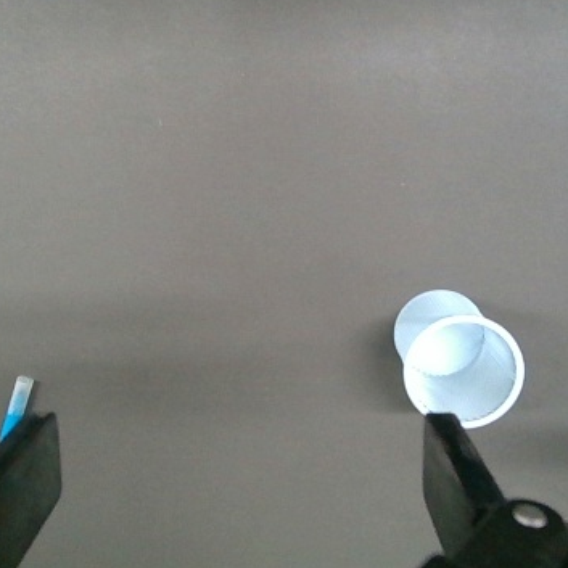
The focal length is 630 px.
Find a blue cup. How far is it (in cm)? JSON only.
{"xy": [462, 367], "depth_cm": 55.6}
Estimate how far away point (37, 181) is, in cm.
56.4
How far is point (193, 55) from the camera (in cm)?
54.1
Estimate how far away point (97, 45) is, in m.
0.545
